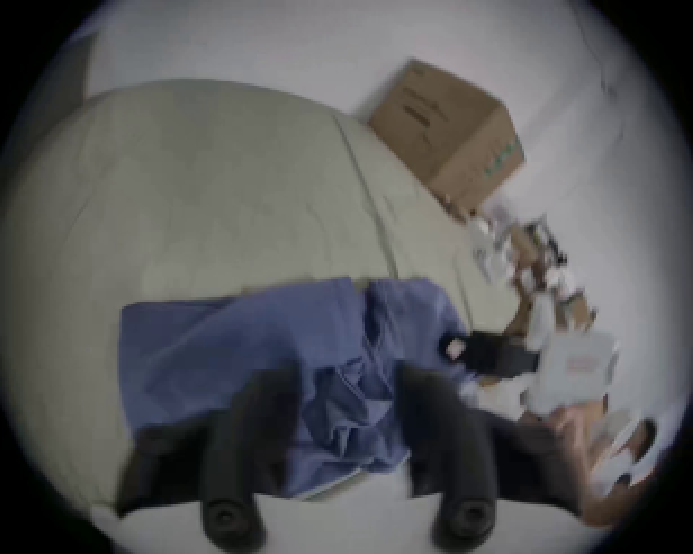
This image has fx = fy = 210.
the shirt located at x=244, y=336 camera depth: 14.7 centimetres
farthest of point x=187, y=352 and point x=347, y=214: point x=347, y=214
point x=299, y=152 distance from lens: 37.0 centimetres
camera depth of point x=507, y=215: 110.6 centimetres
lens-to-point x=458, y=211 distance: 95.1 centimetres
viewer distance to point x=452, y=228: 73.7 centimetres
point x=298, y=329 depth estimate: 17.1 centimetres
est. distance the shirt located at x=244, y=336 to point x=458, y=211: 112.4 centimetres
